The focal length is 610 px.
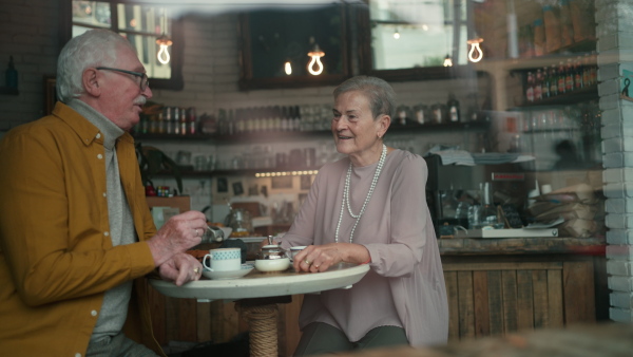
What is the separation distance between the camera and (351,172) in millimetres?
2605

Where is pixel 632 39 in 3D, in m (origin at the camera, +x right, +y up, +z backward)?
(1.76, 0.77, -3.38)

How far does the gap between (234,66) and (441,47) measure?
2.75m

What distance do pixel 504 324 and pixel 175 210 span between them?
8.64 ft

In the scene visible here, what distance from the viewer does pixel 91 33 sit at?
206 centimetres

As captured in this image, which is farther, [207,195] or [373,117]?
[207,195]

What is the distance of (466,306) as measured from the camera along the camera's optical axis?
342 cm

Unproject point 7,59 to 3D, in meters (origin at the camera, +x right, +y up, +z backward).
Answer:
(-3.49, 1.34, -6.86)

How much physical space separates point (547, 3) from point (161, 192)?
342cm

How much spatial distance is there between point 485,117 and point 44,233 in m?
6.14

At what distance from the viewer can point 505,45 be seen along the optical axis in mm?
6125

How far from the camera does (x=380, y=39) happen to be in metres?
7.70

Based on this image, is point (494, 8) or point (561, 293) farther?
point (494, 8)

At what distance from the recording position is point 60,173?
1.82 meters

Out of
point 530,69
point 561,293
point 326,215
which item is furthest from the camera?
point 530,69

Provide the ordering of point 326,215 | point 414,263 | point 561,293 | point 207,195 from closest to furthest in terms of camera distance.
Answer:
point 414,263
point 326,215
point 561,293
point 207,195

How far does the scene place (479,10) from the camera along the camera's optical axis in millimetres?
6828

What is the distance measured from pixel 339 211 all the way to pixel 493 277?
1.35 m

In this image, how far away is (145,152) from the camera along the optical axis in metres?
4.75

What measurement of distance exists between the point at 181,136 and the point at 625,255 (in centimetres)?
568

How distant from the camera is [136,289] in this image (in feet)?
7.02

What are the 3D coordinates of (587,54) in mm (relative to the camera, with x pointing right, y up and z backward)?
(1783, 817, -3996)

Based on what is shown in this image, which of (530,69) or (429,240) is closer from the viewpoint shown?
(429,240)
